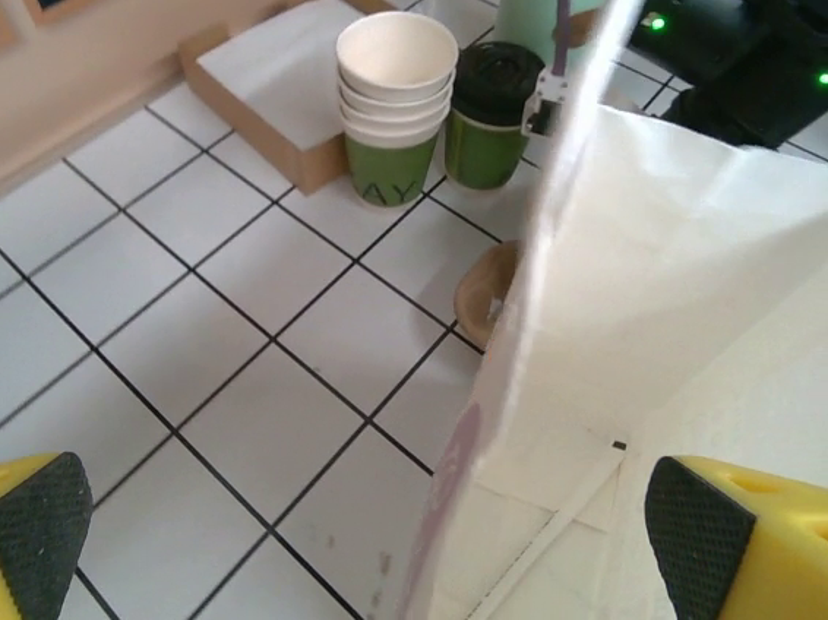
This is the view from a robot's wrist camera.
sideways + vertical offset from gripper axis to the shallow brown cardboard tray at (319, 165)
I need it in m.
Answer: 0.040 m to the left, 0.074 m down
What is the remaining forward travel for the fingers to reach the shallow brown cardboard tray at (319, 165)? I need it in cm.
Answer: 44.0 cm
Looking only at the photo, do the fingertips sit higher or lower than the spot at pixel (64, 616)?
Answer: higher
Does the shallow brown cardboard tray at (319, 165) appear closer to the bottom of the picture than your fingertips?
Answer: no
